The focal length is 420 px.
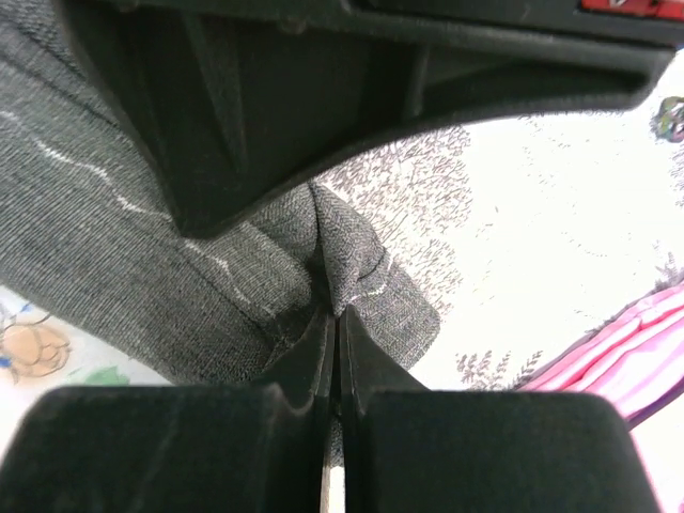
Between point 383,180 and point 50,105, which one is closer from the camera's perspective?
point 50,105

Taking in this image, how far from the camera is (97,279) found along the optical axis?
0.407 feet

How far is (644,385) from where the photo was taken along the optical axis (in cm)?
22.9

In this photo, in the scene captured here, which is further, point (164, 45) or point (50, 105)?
point (50, 105)

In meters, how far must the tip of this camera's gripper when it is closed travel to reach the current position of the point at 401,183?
0.062

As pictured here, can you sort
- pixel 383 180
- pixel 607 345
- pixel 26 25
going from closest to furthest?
pixel 26 25 → pixel 383 180 → pixel 607 345

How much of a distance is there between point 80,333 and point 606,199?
0.245 metres

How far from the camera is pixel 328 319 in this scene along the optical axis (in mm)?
127

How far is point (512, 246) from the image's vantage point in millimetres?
197

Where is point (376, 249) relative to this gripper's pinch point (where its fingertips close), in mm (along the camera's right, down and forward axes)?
(14, -23, 1)

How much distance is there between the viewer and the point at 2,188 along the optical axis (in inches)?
4.56

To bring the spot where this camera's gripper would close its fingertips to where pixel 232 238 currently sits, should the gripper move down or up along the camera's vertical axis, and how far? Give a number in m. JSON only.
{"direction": "up", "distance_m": 0.026}

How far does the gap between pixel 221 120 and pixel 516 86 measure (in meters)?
0.057

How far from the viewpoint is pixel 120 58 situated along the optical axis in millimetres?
79

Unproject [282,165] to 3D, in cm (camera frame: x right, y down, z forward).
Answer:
(-1.4, -2.3, 9.9)

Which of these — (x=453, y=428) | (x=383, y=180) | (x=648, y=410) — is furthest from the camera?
(x=648, y=410)

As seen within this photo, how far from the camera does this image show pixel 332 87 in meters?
0.082

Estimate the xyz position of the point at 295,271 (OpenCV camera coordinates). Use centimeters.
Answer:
(-1.6, 0.4, 14.3)

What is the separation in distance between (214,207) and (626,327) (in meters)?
0.217

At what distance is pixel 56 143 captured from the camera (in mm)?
119

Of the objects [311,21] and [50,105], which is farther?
[50,105]

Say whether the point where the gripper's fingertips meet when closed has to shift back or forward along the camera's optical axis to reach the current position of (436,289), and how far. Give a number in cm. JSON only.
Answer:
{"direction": "forward", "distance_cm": 3.4}

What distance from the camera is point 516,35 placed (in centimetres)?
6.0

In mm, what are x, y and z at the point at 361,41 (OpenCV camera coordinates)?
(3, -39, 74)

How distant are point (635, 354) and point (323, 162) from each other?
0.660 ft
